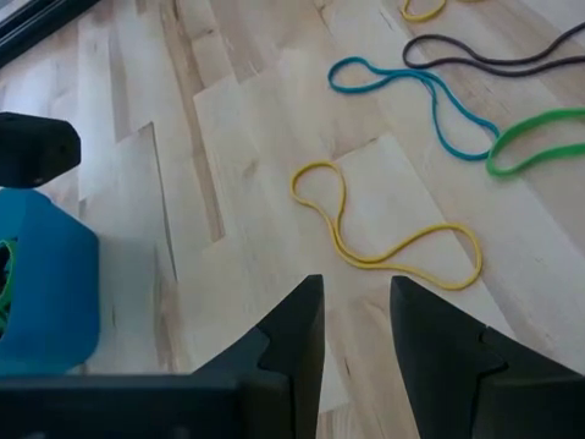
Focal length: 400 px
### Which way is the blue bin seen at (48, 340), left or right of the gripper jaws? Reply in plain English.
In this image, the blue bin seen at (48, 340) sits on the gripper's left.

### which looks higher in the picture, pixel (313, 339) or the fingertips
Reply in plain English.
The fingertips are higher in the picture.

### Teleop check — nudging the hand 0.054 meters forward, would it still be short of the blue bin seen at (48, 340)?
yes

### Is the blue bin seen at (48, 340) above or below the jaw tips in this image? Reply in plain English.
The blue bin seen at (48, 340) appears below the jaw tips in the image.

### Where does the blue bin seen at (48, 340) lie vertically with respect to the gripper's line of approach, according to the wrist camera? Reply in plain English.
To bring the jaws onto the blue bin seen at (48, 340) vertically in the wrist view, the gripper should travel 0.093 meters down.

